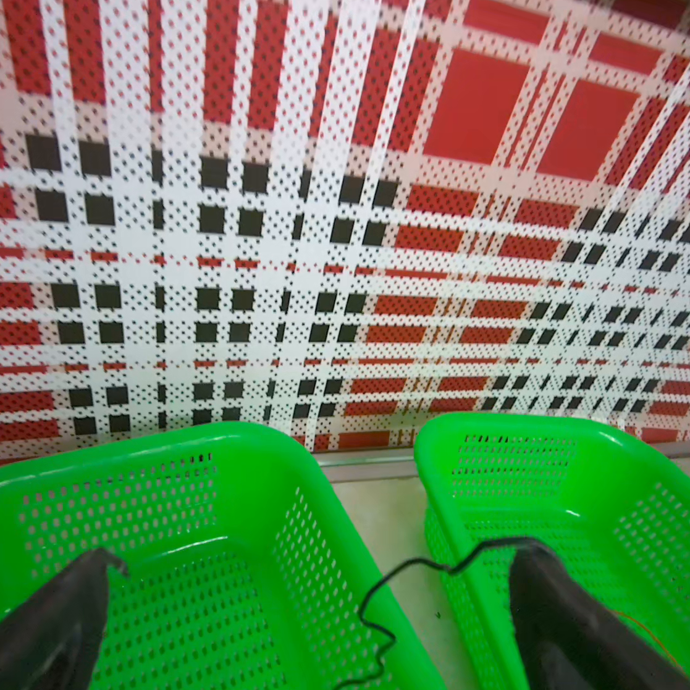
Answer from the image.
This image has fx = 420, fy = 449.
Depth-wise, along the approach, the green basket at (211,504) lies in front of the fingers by 19 centimetres.
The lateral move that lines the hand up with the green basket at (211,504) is 8 centimetres left.
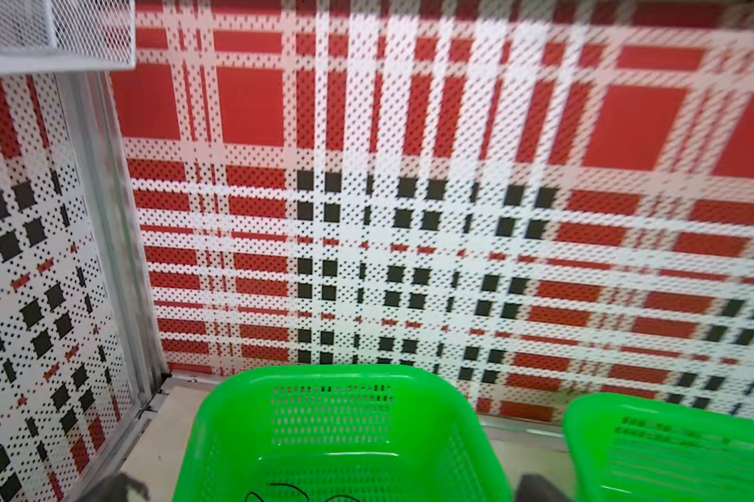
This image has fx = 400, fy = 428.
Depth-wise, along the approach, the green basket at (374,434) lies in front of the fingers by 26 centimetres.
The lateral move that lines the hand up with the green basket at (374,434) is 6 centimetres right.
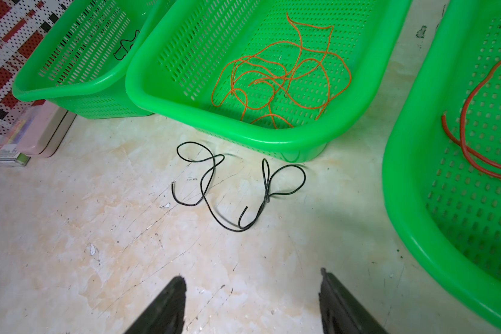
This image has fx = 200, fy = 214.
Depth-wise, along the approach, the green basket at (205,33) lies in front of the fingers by 30 centimetres.
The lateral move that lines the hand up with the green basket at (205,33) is 7 centimetres left.
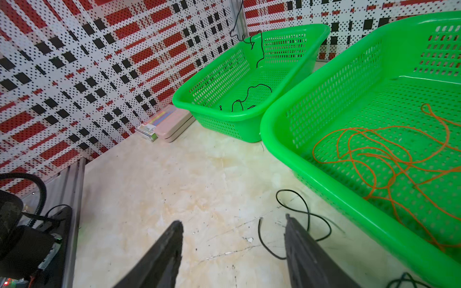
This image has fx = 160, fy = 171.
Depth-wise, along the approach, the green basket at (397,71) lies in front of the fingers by 28 centimetres.
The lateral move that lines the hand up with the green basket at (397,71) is 33 centimetres right.
